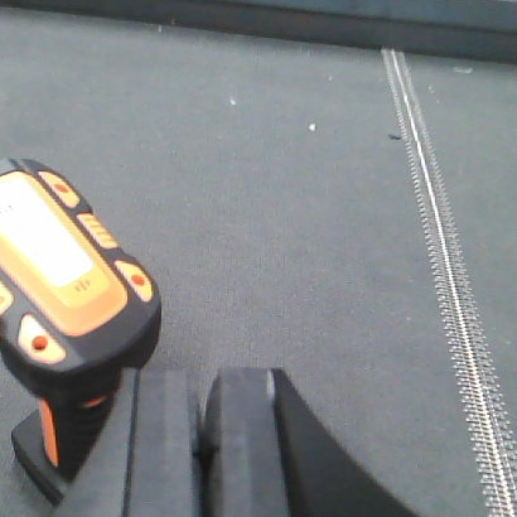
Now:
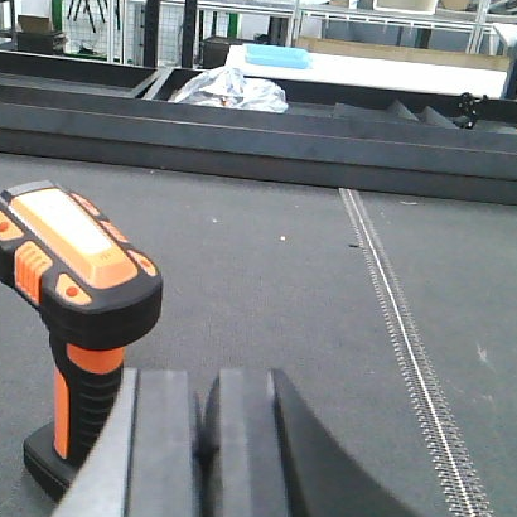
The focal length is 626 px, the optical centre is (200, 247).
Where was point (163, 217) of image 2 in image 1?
[172, 98]
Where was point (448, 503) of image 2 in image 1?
[485, 496]
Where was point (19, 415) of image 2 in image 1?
[9, 383]
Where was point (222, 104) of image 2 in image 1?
out of view
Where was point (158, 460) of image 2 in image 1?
moved
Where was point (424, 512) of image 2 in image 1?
[458, 510]
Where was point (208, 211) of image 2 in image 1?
[226, 88]
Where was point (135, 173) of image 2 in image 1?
[140, 32]
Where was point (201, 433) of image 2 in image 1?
on the gripper
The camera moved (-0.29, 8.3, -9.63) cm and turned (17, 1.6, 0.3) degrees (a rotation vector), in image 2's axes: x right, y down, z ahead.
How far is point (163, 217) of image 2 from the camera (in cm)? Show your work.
In image 1: (172, 98)
Lens distortion: small
Corrected for the turn = (172, 98) rotated by (-17, -1.6, -0.3) degrees = (155, 287)
Shift in y = 287 − 217 = 70 px
Pixels from centre = 287 − 247 = 40 px
Depth = (focal length × move down − pixels from centre × move ahead) ÷ shift = (626 × 8.3 − 40 × (-9.63)) ÷ 70 = (5195.8 − (-385.2)) ÷ 70 = 5581 ÷ 70 = 79.7 cm
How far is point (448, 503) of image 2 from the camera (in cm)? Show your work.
In image 1: (485, 496)
Lens distortion: small
Corrected for the turn = (485, 496) rotated by (-17, -1.6, -0.3) degrees = (517, 741)
Shift in y = 741 − 503 = 238 px
Pixels from centre = 741 − 247 = 494 px
Depth = (focal length × move down − pixels from centre × move ahead) ÷ shift = (626 × 8.3 − 494 × (-9.63)) ÷ 238 = (5195.8 − (-4757.22)) ÷ 238 = 9953.02 ÷ 238 = 41.8 cm
